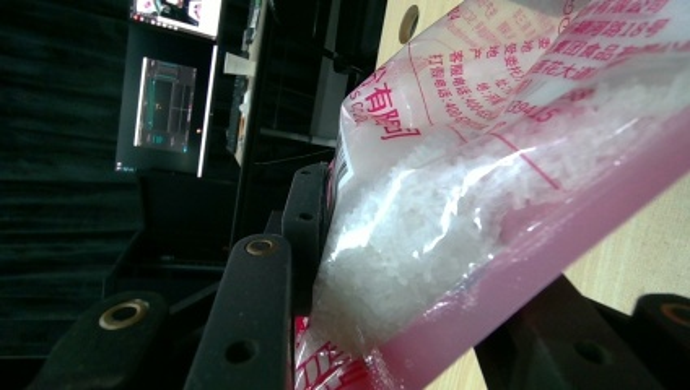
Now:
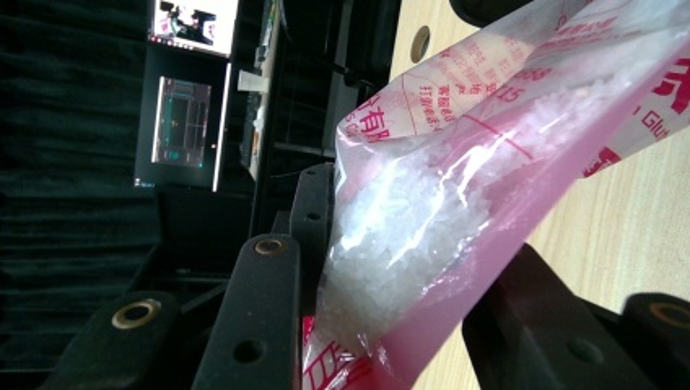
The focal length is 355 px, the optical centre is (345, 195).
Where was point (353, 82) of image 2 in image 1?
[343, 67]
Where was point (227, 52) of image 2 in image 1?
[213, 34]
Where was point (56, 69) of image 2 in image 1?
[31, 45]
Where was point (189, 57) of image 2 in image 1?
[174, 38]
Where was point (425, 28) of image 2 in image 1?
[414, 7]
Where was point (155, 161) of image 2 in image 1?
[137, 145]
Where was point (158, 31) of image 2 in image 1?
[141, 9]
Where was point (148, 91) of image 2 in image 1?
[131, 73]
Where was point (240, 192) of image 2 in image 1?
[225, 178]
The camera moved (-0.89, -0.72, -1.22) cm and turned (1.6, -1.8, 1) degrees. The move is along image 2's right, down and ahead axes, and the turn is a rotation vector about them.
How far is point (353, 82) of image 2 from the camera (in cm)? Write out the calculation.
Same point in image 1: (343, 67)
Lens distortion: small
With the camera's turn undone = (343, 67) rotated by (-1.6, 1.8, -1) degrees = (352, 78)
Shift in y = 78 - 82 = -4 px, too small to triangulate
Depth by eye ≈ 128.8 cm
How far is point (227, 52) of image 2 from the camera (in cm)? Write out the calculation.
Same point in image 1: (213, 34)
Lens distortion: small
With the camera's turn undone = (213, 34) rotated by (-1.6, 1.8, -1) degrees = (224, 50)
Shift in x = 224 - 227 = -3 px, too small to triangulate
Depth by eye ≈ 161.4 cm
